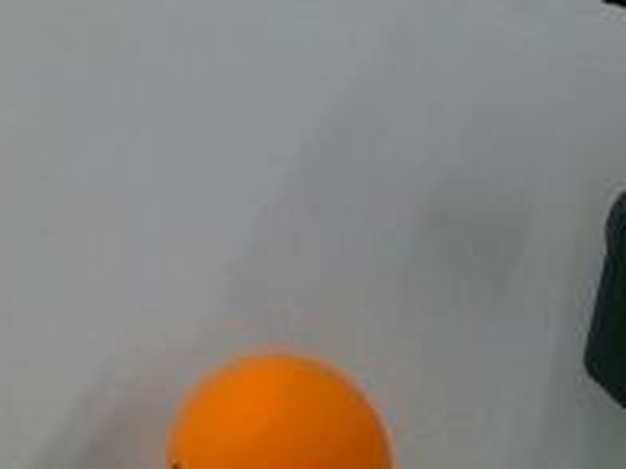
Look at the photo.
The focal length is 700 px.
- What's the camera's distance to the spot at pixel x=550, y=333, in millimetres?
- I'd estimate 196 mm.
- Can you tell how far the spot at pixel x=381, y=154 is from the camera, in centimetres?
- I'd say 22.8 cm.
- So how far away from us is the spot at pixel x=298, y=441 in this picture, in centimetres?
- About 11.3 cm.
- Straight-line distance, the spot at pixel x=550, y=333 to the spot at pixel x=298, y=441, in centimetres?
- Roughly 10.4 cm.
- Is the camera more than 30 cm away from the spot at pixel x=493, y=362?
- No
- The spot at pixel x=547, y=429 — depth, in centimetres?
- Depth: 17.5 cm.
